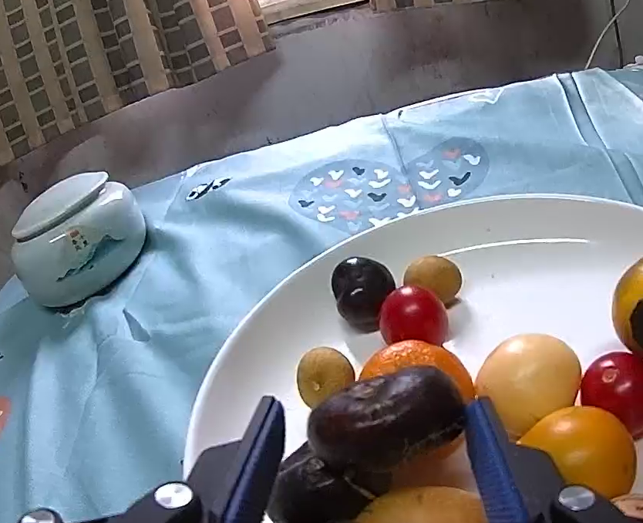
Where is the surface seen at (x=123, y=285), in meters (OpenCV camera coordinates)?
(-0.169, 0.019, 0.380)

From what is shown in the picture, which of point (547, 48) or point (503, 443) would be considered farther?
point (547, 48)

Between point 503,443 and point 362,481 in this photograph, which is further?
point 362,481

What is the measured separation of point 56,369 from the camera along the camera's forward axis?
292 millimetres

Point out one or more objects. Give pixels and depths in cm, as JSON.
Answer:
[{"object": "dark purple flat fruit", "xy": [385, 417], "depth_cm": 10.7}]

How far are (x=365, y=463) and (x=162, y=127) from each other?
101.8 cm

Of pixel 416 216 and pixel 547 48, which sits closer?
pixel 416 216

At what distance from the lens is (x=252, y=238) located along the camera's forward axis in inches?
14.49

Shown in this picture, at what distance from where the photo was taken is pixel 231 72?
93.9 cm

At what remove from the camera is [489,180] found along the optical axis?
344 millimetres

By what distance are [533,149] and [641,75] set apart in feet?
0.892

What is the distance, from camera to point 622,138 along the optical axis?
13.83 inches

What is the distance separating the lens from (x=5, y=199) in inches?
40.79

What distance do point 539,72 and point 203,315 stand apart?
964 millimetres

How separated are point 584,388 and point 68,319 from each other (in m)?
0.377

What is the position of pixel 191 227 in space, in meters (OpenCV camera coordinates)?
(-0.118, -0.031, 0.417)

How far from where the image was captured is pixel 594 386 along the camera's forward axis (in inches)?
5.35

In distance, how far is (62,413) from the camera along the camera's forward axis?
0.251m
